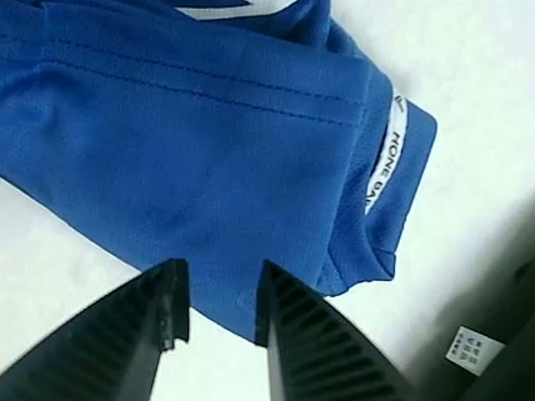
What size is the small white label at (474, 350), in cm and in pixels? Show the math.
Actual size ≈ 1.4 cm
Opposite edges: (465, 369), (482, 335)
Size in pixels = sqrt((482 - 465)^2 + (369 - 335)^2) = 38 px
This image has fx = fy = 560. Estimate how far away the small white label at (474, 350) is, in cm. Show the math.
Distance = focal length * actual size / size in pixels = 560 * 1.4 / 38 = 20.6 cm
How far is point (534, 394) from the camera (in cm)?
19.5
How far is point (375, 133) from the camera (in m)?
0.167
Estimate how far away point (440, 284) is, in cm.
21.9
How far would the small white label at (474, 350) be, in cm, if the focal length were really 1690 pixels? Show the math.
Distance = focal length * actual size / size in pixels = 1690 * 1.4 / 38 = 62.3 cm
